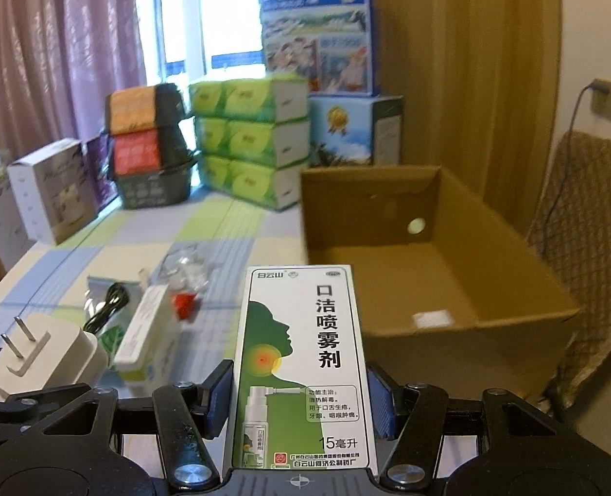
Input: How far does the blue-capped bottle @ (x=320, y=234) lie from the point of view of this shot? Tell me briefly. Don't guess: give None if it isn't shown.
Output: None
